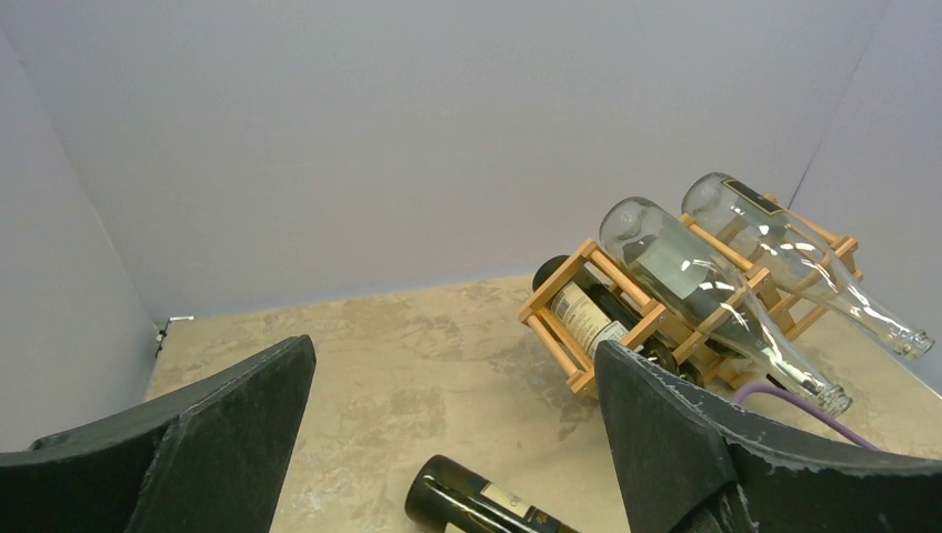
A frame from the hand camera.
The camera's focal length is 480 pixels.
Input: What's the horizontal offset of the dark bottle at (452, 499) from the tool tip in this view?
Output: Compared with the fingertips, the dark bottle at (452, 499) sits off to the side by 16 mm to the left.
Input: How far off is the wooden wine rack at (659, 321) from the hand's fingertips?
Output: Distance from the fingertips to the wooden wine rack at (659, 321): 373 mm.
Input: How far in front of the tool tip does the dark bottle at (452, 499) sit along the approach axis, ignoring sideways offset?
Output: Ignoring sideways offset, the dark bottle at (452, 499) is ahead of the fingertips along the approach axis by 64 mm.
